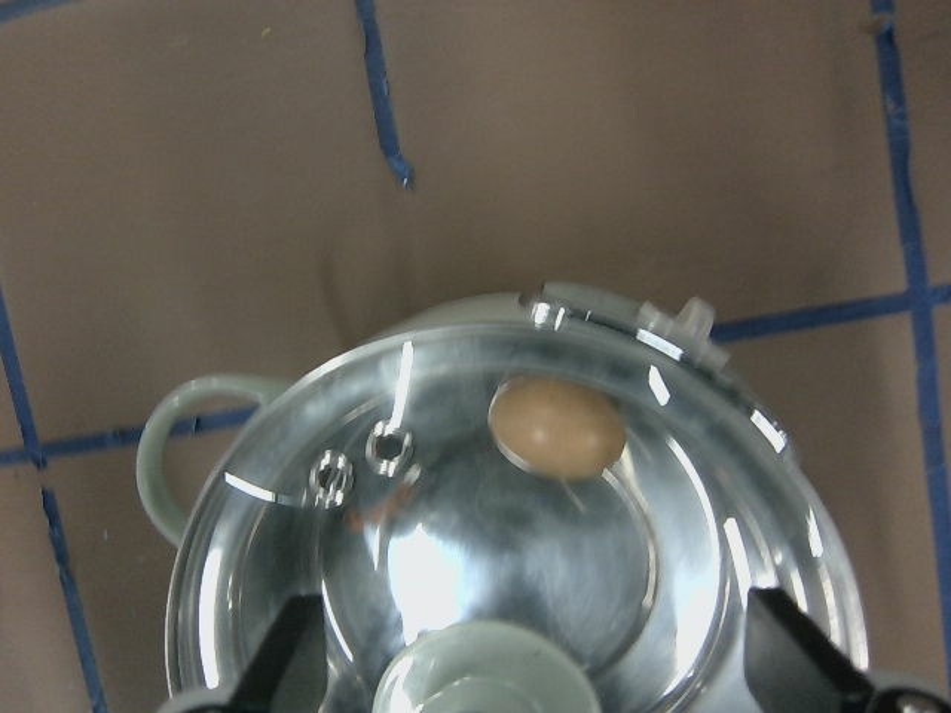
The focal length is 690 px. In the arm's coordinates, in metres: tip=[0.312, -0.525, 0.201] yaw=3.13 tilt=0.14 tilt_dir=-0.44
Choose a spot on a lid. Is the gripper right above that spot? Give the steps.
Lid: at (378, 490)
Where the gripper would land: (547, 475)
Gap right in the picture ≈ -0.080 m
Gap up in the picture ≈ -0.013 m
Picture right, in the arm's axes = (cos(yaw), sin(yaw)) = (cos(3.13), sin(3.13)) = (-1.000, 0.012)
Picture up, in the arm's axes = (-sin(yaw), cos(yaw)) = (-0.012, -1.000)
Move = gap right × picture right + gap up × picture up = -0.080 × (-1.000, 0.012) + (-0.013) × (-0.012, -1.000) = (0.080, 0.012) m
New position = tip + move = (0.312, -0.525) + (0.080, 0.012) = (0.392, -0.513) m
Length of the move = √(0.080² + 0.012²) = 0.081 m
Lined up (within 0.02 m)? 0.081 ≥ 0.02, so no
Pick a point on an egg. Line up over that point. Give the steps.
Egg: at (556, 427)
Where the gripper would land: (547, 475)
Gap right in the picture ≈ 0.005 m
Gap up in the picture ≈ 0.022 m
Picture right, in the arm's axes = (cos(yaw), sin(yaw)) = (cos(3.13), sin(3.13)) = (-1.000, 0.012)
Picture up, in the arm's axes = (-sin(yaw), cos(yaw)) = (-0.012, -1.000)
Move = gap right × picture right + gap up × picture up = 0.005 × (-1.000, 0.012) + 0.022 × (-0.012, -1.000) = (-0.005, -0.022) m
New position = tip + move = (0.312, -0.525) + (-0.005, -0.022) = (0.307, -0.547) m
Length of the move = √((-0.005)² + (-0.022)²) = 0.023 m
Already lined up (within 0.02 m)? 0.023 ≥ 0.02, so no
